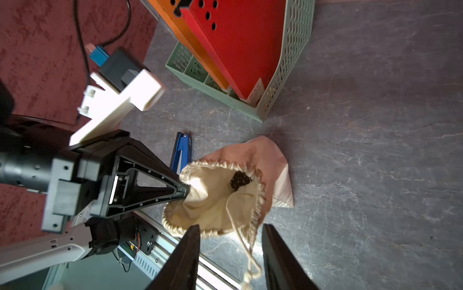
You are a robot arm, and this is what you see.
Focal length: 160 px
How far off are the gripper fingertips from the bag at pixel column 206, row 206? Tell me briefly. It's 9.9 centimetres.
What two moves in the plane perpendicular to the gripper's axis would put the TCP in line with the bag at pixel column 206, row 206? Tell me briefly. It's 2.7 centimetres left and 6.0 centimetres down.
